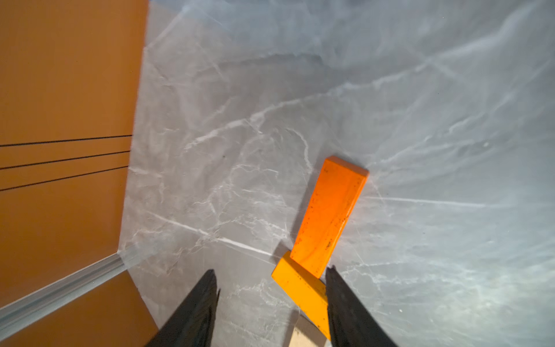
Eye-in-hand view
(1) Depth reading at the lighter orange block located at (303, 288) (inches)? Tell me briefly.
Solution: It's about 6.7 in away.
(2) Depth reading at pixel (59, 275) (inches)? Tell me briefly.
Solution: It's about 17.6 in away.
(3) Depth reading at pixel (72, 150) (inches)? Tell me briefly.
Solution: It's about 11.8 in away.
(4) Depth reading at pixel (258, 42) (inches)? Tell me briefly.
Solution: It's about 6.4 in away.
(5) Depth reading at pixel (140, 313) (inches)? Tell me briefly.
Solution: It's about 19.0 in away.
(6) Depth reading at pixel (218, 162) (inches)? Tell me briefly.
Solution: It's about 8.8 in away.
